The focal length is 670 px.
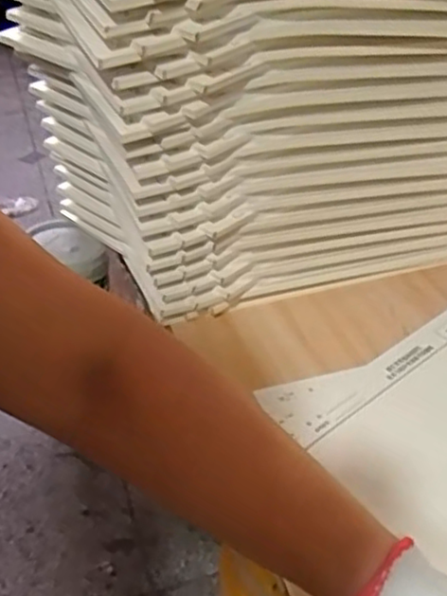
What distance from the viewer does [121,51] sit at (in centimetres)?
50.7

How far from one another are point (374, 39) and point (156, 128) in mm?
209

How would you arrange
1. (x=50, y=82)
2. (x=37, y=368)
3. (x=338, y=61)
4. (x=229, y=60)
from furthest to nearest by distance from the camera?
(x=50, y=82), (x=338, y=61), (x=229, y=60), (x=37, y=368)

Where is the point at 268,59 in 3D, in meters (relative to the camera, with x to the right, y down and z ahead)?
(0.037, -0.194, 0.551)

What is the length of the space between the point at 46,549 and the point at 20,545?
55 mm

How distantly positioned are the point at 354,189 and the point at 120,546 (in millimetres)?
1021

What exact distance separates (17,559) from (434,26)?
1250 mm

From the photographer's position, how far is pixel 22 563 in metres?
1.368

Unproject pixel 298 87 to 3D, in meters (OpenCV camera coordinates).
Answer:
(0.066, -0.183, 0.587)

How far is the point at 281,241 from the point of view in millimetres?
684

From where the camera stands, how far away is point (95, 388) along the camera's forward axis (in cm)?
35.1

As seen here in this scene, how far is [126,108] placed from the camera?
20.84 inches

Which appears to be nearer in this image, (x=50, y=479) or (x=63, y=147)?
(x=63, y=147)

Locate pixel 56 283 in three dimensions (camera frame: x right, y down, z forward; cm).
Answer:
(-8.5, -0.7, 34.5)

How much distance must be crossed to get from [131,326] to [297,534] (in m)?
0.139

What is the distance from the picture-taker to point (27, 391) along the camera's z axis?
349 mm

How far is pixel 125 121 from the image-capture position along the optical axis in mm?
544

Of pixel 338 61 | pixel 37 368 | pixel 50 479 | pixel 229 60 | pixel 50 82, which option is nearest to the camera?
pixel 37 368

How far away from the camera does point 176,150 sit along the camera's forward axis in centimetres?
56.5

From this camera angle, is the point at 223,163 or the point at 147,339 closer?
the point at 147,339

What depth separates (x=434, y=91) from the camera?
651mm

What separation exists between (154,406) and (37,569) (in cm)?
116.4

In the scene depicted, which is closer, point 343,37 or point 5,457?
point 343,37
